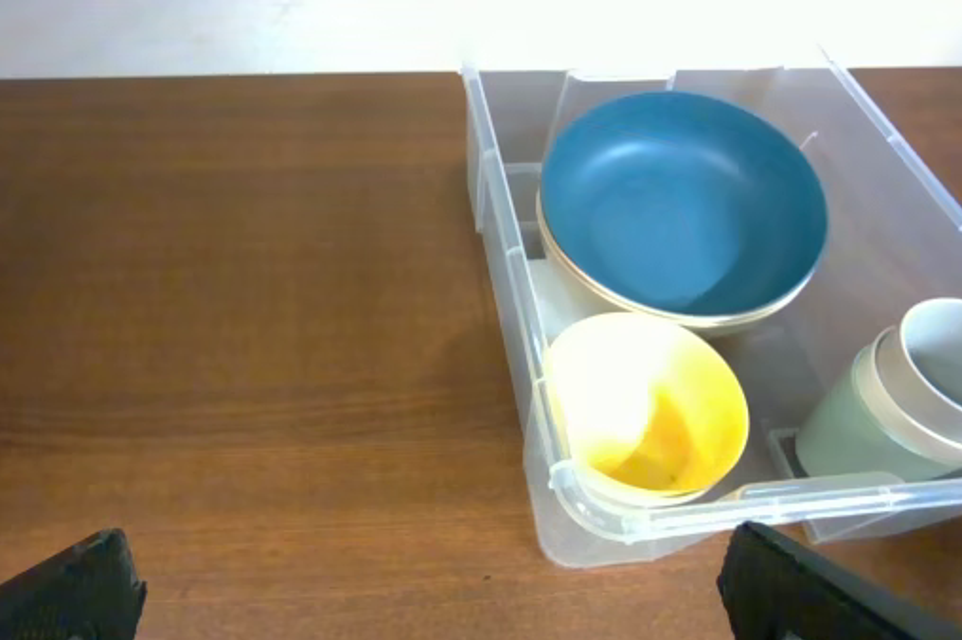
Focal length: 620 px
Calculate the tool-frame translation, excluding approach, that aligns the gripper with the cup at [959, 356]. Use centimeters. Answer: The alignment correction needed for the cup at [959, 356] in the tool frame is 28.5 cm to the right and 8.1 cm down.
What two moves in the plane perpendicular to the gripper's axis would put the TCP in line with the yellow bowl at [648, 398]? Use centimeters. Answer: Aligning the claw with the yellow bowl at [648, 398] in the gripper's frame takes 14.0 cm to the right and 14.0 cm down.
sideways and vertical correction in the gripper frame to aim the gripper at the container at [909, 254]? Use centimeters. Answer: In the tool frame, pointing the fingers straight at the container at [909, 254] calls for a shift of 30.3 cm to the right and 4.9 cm down.
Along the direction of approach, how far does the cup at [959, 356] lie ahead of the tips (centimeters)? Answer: I'd say 22.5 cm.
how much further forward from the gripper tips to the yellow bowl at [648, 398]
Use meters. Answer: About 0.279 m.
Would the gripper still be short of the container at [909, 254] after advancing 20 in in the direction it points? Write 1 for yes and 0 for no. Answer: 0
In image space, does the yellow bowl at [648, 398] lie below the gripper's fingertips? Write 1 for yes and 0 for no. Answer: 0.
